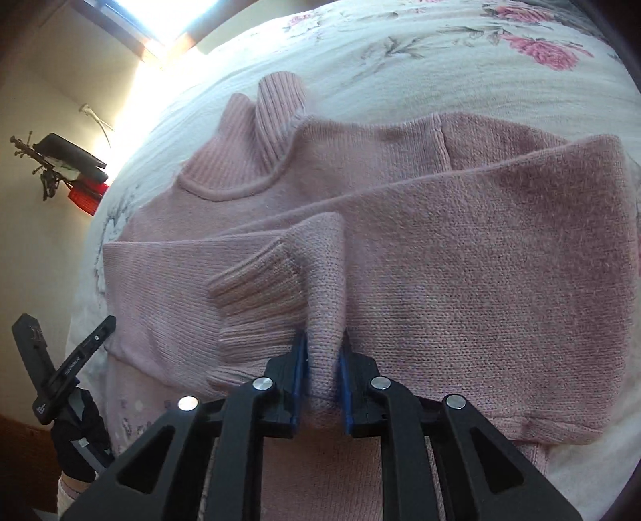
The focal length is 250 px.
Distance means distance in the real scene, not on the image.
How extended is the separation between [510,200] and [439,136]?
0.06 meters

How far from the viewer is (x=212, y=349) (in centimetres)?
15.4

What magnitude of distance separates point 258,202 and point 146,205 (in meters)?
0.19

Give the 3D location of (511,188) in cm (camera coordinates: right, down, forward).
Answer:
(9.7, -4.3, 9.3)

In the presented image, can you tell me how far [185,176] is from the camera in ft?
0.73

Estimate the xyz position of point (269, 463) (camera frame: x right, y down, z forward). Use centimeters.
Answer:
(-3.5, 13.1, 13.2)

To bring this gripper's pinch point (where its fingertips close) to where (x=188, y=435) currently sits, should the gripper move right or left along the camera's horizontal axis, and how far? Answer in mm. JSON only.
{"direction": "left", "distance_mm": 38}

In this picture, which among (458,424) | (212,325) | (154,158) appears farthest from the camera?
(154,158)

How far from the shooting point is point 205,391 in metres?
0.15

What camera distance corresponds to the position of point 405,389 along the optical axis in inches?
2.80

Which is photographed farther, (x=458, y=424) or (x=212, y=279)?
(x=212, y=279)

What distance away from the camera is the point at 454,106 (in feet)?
0.42

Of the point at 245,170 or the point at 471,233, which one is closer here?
the point at 471,233

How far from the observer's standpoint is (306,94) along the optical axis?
0.722ft

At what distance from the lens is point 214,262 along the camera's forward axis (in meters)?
0.17

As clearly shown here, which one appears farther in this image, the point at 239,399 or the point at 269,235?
the point at 269,235

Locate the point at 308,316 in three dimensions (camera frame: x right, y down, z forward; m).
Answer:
(-0.006, 0.020, 0.117)

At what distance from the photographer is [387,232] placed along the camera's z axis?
0.13m

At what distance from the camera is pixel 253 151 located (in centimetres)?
22.0

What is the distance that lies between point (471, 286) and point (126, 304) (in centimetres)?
29.8

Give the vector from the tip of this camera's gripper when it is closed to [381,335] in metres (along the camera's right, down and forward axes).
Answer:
(0.030, -0.005, -0.009)

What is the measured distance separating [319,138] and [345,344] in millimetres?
138

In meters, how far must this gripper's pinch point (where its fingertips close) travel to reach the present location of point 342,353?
0.03

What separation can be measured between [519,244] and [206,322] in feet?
0.65

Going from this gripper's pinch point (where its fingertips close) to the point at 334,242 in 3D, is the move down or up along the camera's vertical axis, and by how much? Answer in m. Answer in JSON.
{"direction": "up", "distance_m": 0.053}

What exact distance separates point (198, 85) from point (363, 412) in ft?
2.63

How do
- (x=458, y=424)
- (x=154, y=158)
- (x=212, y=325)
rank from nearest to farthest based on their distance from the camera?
1. (x=458, y=424)
2. (x=212, y=325)
3. (x=154, y=158)
